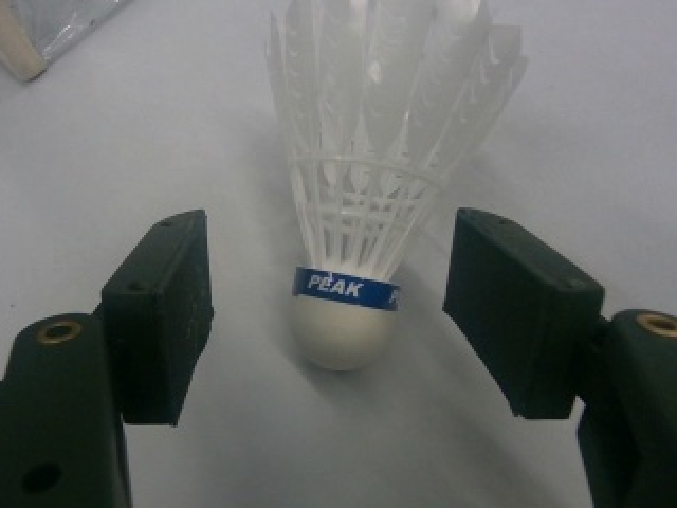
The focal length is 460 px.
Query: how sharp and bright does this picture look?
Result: it's a bit soft and grainy, with dim, cool lighting.
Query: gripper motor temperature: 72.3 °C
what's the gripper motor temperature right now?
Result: 72.3 °c
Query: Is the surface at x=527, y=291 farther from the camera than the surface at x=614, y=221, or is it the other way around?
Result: The surface at x=614, y=221
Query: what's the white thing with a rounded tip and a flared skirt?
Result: it's a badminton shuttlecock.
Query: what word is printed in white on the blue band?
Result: peak
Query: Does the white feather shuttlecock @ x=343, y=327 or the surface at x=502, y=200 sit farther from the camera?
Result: The surface at x=502, y=200
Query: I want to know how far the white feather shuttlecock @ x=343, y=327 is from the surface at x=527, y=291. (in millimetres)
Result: 39 mm
